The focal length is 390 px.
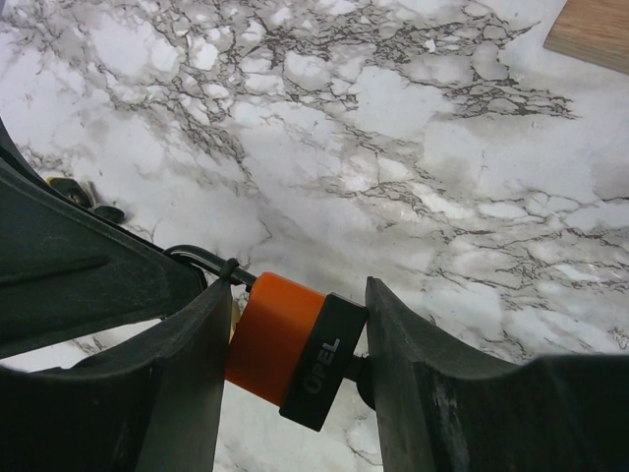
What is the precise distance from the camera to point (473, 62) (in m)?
0.225

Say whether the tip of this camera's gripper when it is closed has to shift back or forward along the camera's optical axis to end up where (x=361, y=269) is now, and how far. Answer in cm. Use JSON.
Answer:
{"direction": "forward", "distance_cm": 9.6}

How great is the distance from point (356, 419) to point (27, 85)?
44.4cm

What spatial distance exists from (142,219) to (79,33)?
0.201 meters

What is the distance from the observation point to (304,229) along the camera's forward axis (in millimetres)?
262

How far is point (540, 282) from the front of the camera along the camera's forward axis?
8.11 inches

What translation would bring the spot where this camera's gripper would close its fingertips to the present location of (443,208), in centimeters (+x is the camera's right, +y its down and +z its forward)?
(8.1, -3.7, 7.8)

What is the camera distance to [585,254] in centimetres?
19.9

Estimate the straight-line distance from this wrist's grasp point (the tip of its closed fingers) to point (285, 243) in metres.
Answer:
0.120

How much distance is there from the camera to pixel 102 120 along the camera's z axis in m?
0.343

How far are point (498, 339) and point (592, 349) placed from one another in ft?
0.144

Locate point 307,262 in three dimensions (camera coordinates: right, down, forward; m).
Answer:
(-0.007, 0.016, 0.259)

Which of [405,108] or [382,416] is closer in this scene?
[382,416]

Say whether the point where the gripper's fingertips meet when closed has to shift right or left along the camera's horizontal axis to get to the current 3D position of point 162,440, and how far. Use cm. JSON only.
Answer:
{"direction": "left", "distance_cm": 2.4}

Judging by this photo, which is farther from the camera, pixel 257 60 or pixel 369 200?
pixel 257 60

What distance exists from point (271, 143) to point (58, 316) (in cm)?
18.1

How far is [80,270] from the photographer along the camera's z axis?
0.134m

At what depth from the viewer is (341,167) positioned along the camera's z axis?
0.831 ft

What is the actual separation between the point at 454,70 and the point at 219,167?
17.4 cm

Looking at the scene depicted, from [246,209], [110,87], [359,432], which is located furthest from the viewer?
[110,87]

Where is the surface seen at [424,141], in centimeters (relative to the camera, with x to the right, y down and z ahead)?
(6.5, -5.9, 23.4)

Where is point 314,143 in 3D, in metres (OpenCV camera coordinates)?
(-0.002, -0.064, 0.262)

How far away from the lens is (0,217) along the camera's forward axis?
127 mm

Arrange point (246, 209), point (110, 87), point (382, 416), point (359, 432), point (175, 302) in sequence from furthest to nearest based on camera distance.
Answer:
point (110, 87) → point (246, 209) → point (359, 432) → point (175, 302) → point (382, 416)

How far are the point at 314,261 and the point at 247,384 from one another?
0.133m

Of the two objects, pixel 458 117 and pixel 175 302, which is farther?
pixel 458 117

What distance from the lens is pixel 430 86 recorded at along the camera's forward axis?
0.234 m
